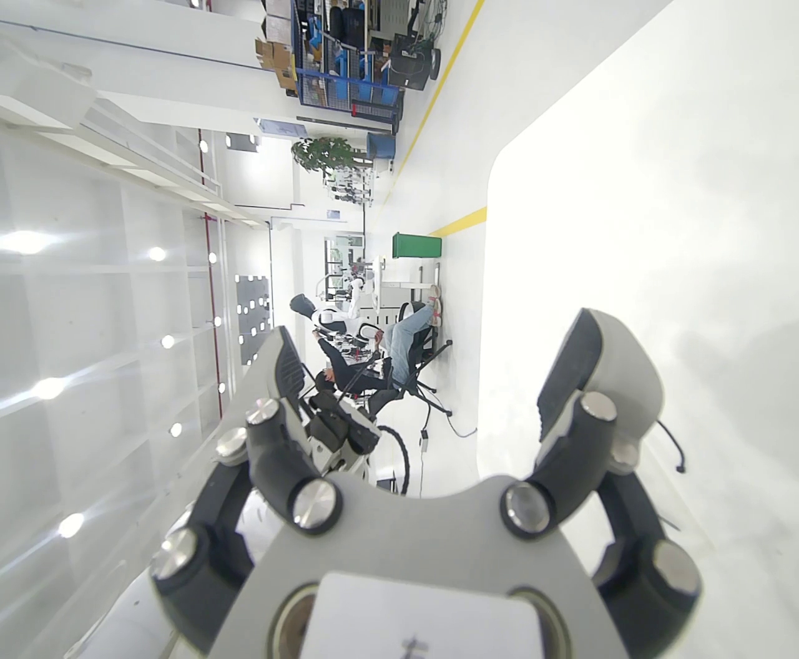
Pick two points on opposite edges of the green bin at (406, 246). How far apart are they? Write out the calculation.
Physical span ≈ 47.3 cm
Opposite edges: (392, 245), (441, 245)
Span in the image = 441 - 392 = 49 px
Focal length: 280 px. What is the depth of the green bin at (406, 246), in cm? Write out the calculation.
Depth = focal length * physical span / span in the image = 280 * 47.3 / 49 = 270.3 cm
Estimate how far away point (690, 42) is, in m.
0.20
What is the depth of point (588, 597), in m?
0.05
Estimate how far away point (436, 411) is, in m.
2.93
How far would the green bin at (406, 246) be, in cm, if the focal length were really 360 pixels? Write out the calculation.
Depth = focal length * physical span / span in the image = 360 * 47.3 / 49 = 347.5 cm
